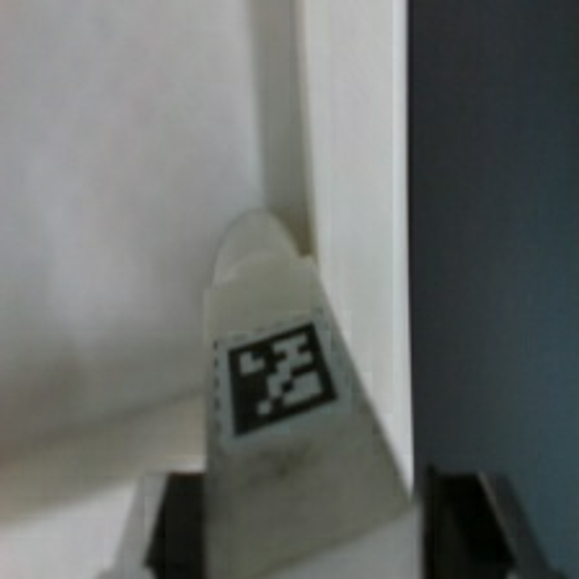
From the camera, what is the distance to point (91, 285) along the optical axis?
0.146 meters

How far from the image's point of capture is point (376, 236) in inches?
4.80

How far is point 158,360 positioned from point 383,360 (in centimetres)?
8.3

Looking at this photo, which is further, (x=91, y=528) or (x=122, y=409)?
(x=122, y=409)

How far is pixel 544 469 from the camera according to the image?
0.598 ft

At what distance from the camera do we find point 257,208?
0.478ft

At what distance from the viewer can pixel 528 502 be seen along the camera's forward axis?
18.5 centimetres

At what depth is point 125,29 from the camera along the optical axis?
13.0 cm

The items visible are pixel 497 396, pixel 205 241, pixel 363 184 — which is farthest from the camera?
pixel 497 396

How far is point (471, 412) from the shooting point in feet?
0.567

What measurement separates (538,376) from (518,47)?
0.078m

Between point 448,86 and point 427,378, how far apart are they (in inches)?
2.57

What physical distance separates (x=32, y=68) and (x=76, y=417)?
72mm

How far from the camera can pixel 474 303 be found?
162 millimetres

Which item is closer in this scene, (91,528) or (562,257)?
(91,528)

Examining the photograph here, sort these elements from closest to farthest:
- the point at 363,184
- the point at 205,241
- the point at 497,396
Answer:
the point at 363,184, the point at 205,241, the point at 497,396

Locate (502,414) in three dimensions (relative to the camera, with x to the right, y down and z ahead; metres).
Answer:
(0.089, 0.031, 0.174)

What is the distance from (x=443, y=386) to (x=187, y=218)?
10.9 cm

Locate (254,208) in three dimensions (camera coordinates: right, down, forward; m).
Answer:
(-0.014, -0.015, 0.145)

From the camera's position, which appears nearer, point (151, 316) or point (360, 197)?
point (360, 197)

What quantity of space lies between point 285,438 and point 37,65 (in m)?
0.107

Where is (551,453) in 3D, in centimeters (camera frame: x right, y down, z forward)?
(11.4, 4.2, 18.1)

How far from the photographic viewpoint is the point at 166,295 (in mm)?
149
